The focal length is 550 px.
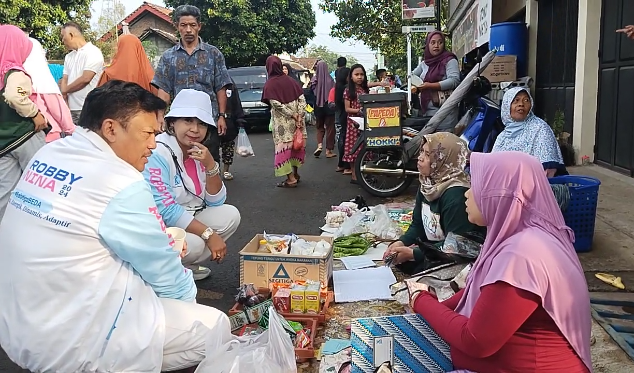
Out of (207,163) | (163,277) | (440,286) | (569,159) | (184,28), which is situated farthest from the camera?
(569,159)

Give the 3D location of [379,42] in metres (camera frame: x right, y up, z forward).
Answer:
(3.01, 6.94, 26.61)

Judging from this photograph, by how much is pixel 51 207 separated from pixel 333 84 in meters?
9.65

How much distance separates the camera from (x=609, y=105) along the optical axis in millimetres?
6441

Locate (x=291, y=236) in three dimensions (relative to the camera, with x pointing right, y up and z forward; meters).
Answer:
(-0.18, -0.36, 3.91)

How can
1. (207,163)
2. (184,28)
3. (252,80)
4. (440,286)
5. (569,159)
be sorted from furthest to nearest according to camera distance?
(252,80) > (569,159) > (184,28) > (207,163) > (440,286)

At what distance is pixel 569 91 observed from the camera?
7738mm

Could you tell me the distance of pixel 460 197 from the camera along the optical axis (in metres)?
3.35

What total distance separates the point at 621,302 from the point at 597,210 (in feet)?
6.14

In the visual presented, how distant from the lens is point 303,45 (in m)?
29.0

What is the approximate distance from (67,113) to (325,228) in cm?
246

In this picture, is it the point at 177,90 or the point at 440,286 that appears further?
the point at 177,90

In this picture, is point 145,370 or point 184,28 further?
point 184,28

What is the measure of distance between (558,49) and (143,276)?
7.94 metres

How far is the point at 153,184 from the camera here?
3.28m

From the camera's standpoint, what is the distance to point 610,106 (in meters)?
6.41

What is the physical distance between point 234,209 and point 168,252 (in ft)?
6.16

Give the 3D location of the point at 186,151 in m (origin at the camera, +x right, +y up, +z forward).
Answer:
(-0.85, 0.23, 3.59)

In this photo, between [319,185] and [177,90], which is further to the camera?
[319,185]

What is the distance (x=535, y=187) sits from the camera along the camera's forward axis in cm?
192

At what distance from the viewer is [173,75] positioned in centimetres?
555

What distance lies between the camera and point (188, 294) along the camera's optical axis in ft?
7.73

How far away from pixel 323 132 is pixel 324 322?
7.96 m
